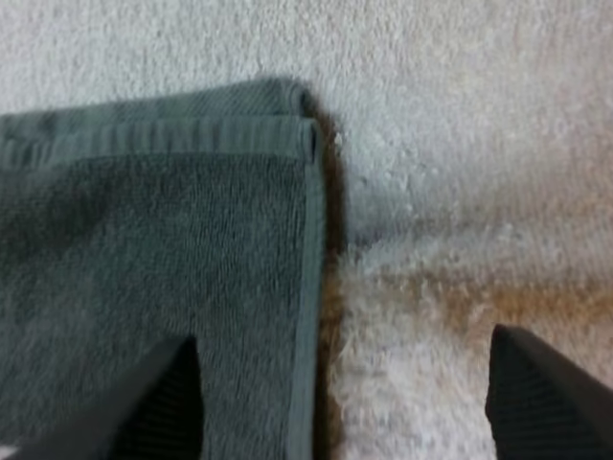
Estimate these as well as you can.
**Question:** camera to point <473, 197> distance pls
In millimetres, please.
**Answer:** 204 millimetres

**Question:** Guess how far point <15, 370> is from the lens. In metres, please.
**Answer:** 0.285 metres

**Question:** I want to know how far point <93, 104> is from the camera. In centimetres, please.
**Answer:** 27.0 centimetres

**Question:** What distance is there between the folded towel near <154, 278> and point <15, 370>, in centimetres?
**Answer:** 9.5 centimetres

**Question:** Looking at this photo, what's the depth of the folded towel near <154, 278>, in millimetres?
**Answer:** 252 millimetres

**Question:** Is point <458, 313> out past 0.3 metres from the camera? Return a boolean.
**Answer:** false

